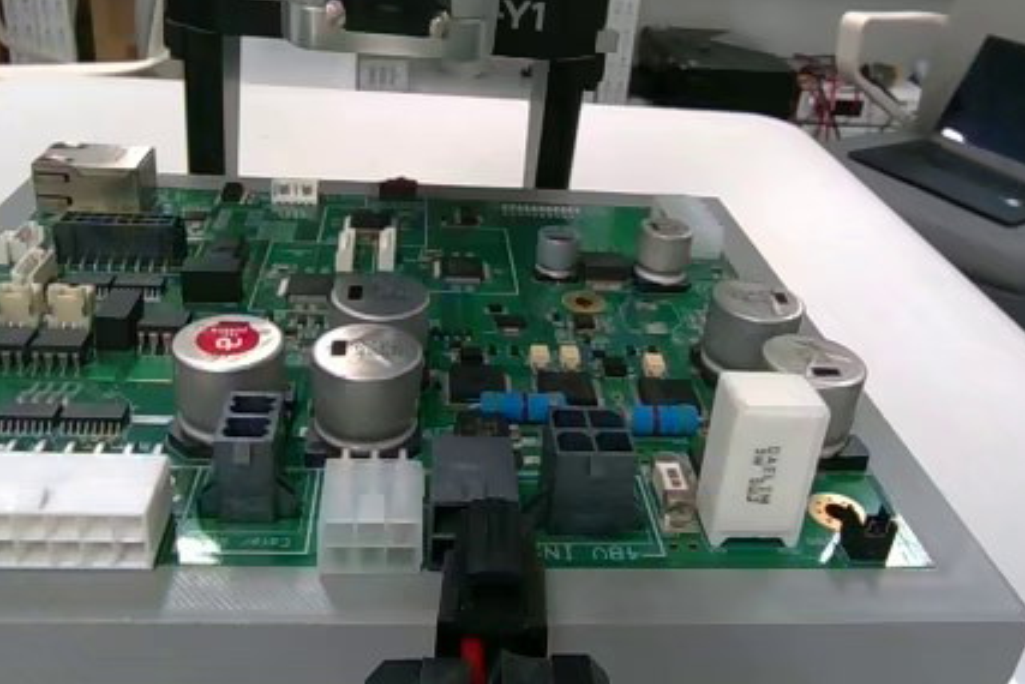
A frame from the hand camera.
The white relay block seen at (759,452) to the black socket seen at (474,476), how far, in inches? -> ~1.6 in
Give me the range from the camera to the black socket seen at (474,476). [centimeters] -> ~13.6 cm
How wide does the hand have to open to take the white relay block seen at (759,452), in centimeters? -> ~1.6 cm
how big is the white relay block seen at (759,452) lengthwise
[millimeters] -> ~25 mm
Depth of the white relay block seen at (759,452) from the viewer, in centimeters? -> ~13.3 cm
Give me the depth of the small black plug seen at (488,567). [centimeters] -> ~11.4 cm
